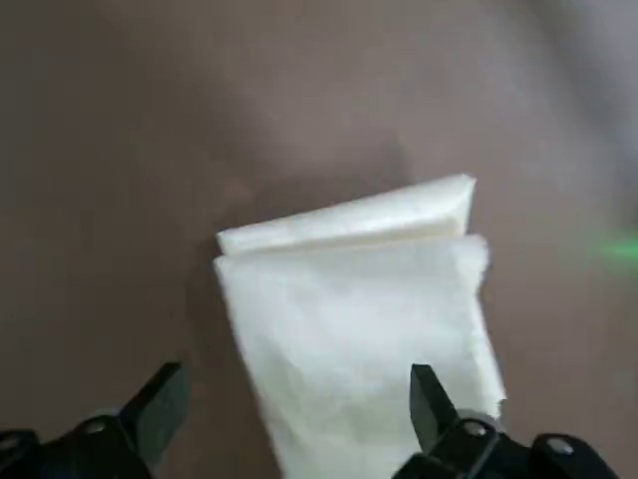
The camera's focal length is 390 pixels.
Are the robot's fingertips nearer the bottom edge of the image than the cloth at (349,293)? yes
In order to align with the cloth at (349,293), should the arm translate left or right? right
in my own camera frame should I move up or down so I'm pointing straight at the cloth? up
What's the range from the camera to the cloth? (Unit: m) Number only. 0.24
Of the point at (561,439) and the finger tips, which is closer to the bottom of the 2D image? the point at (561,439)
